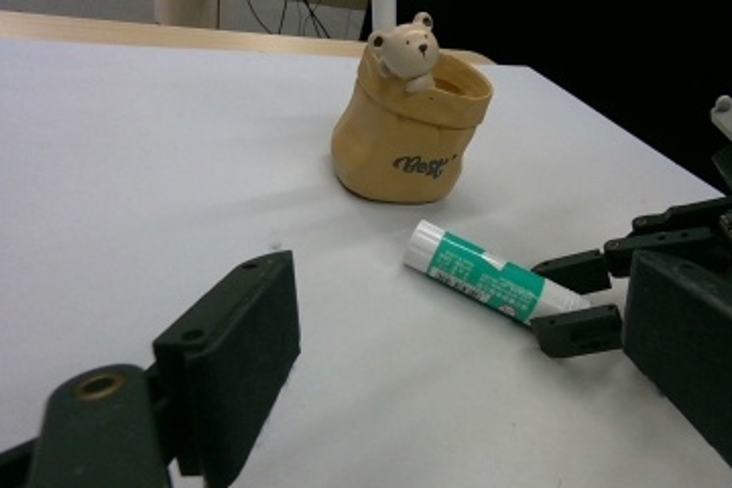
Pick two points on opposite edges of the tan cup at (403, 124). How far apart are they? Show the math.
Actual size: about 7.2 cm
Edge pixels: (348, 103), (464, 148)
Apparent size = sqrt((464 - 348)^2 + (148 - 103)^2) = 124 px
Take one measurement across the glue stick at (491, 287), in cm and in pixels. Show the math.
Actual size: about 2.4 cm
Edge pixels: (484, 303), (505, 261)
Apparent size = sqrt((505 - 484)^2 + (303 - 261)^2) = 47 px
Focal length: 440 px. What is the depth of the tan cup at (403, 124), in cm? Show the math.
Distance = focal length * actual size / apparent size = 440 * 7.2 / 124 = 25.5 cm
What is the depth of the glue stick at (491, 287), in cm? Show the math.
Distance = focal length * actual size / apparent size = 440 * 2.4 / 47 = 22.5 cm
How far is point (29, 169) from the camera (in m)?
0.204
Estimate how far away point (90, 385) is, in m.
0.062
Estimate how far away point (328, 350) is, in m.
0.184
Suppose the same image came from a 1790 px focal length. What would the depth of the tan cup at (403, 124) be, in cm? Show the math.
Distance = focal length * actual size / apparent size = 1790 * 7.2 / 124 = 103.9 cm
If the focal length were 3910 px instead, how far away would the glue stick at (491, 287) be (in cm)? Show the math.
Distance = focal length * actual size / apparent size = 3910 * 2.4 / 47 = 199.7 cm
